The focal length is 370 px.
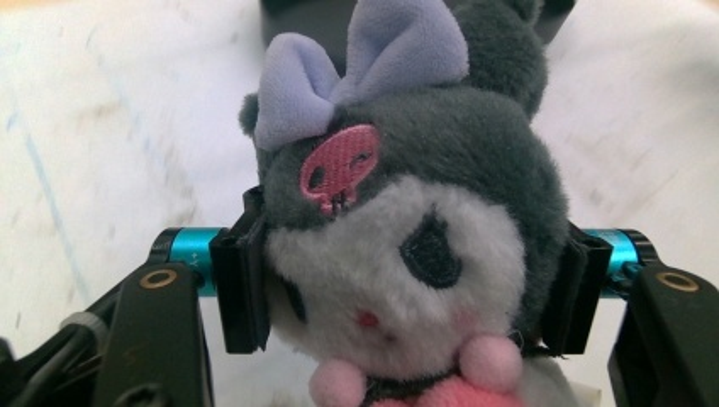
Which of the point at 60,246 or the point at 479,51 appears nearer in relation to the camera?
the point at 479,51

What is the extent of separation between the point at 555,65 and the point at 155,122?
1.061 feet

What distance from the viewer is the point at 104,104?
0.765 ft

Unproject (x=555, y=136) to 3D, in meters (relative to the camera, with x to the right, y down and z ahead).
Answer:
(0.145, -0.050, 0.272)

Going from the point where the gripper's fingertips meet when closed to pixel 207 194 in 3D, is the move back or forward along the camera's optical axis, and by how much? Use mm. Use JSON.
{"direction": "forward", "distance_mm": 95}

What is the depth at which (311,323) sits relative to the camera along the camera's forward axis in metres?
0.079

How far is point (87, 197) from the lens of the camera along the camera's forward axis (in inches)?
7.77

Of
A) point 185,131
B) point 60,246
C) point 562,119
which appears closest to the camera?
point 60,246

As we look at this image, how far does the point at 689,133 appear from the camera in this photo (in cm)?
29.6

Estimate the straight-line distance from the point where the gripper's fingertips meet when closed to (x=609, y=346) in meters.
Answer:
0.158

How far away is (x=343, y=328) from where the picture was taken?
7.6cm

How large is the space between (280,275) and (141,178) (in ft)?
0.550

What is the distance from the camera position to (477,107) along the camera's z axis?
72 millimetres

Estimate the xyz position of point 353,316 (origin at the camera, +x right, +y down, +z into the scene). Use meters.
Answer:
(-0.001, 0.023, 0.075)

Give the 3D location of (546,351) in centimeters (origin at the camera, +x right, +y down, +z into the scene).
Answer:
(4.2, 3.4, 8.3)

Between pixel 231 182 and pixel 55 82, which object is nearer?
pixel 231 182

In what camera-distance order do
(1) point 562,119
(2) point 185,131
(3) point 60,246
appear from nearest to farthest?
(3) point 60,246, (2) point 185,131, (1) point 562,119

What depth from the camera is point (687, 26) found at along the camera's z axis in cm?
39.7

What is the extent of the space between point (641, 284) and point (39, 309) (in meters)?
0.223

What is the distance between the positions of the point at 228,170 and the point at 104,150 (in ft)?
0.240

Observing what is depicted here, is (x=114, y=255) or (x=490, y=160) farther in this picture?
(x=114, y=255)

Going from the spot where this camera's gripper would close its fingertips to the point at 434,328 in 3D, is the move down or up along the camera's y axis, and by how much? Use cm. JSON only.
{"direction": "down", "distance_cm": 1.7}

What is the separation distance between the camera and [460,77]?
7.6cm

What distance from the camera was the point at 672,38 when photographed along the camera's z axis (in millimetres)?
378

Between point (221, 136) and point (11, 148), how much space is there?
0.114 metres

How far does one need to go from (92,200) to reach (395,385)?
0.649ft

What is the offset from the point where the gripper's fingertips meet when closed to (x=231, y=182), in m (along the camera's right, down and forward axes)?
(-0.084, -0.020, 0.101)
